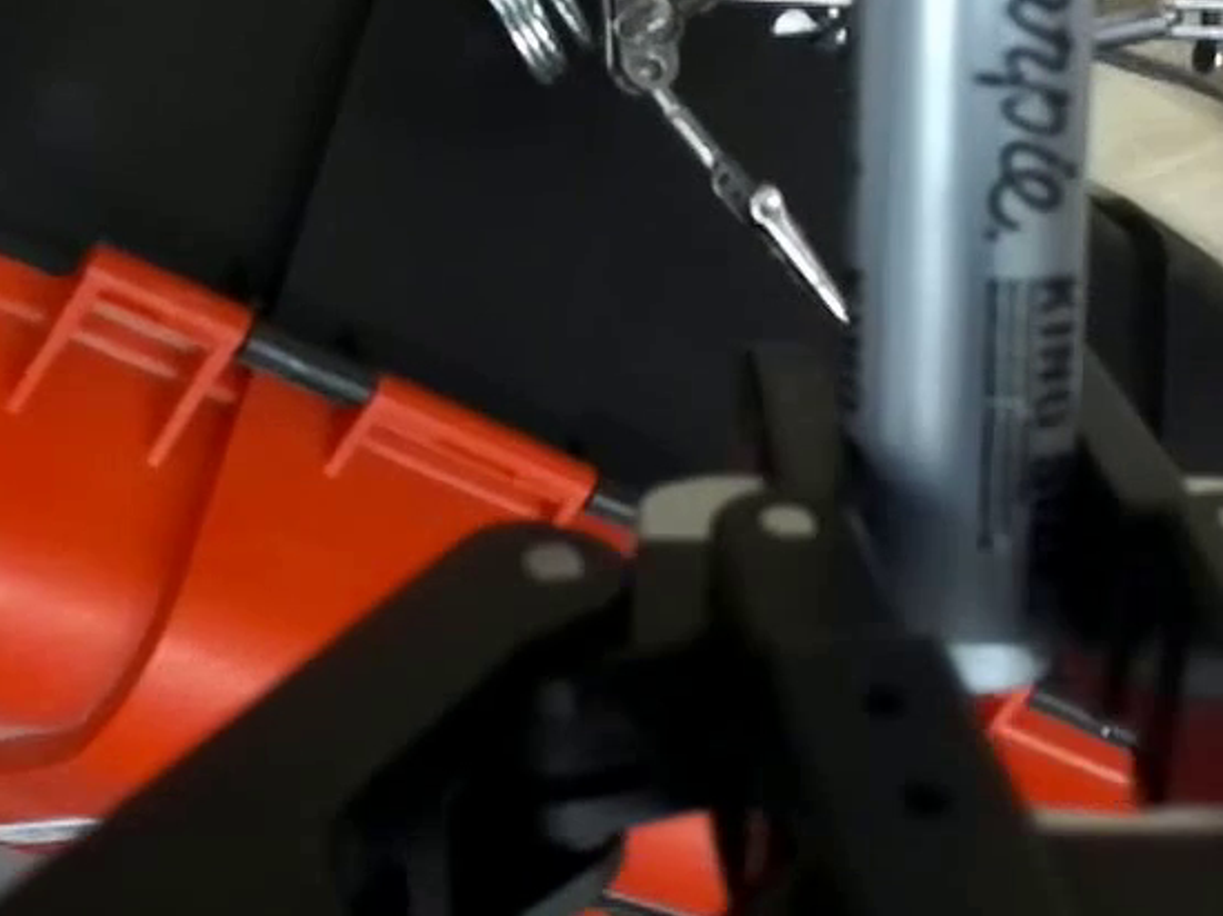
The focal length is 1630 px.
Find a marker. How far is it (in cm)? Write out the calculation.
Pixel: (977, 41)
Edge pixels: (853, 81), (1088, 90)
Apparent span = √((1088 - 853)² + (90 - 81)²) = 235 px
True span ≈ 1.9 cm
Depth = focal length · true span / apparent span = 1630 · 1.9 / 235 = 13.2 cm
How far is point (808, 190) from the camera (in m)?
0.344
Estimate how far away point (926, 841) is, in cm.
8.5
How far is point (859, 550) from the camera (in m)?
0.125
